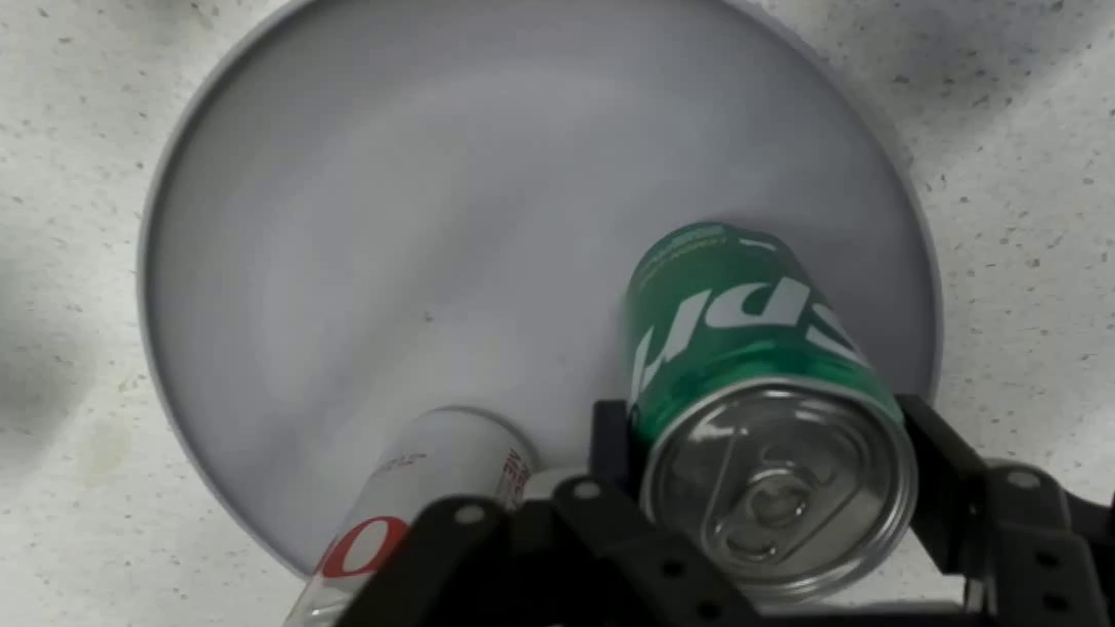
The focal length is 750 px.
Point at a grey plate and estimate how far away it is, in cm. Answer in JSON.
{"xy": [439, 157], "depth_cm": 23.0}
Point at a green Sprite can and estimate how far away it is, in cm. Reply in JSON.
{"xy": [766, 412], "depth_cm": 13.6}
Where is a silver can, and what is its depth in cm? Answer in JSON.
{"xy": [457, 453], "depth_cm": 25.3}
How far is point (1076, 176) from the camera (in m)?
0.23
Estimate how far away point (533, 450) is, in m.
0.28
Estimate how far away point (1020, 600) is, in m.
0.09
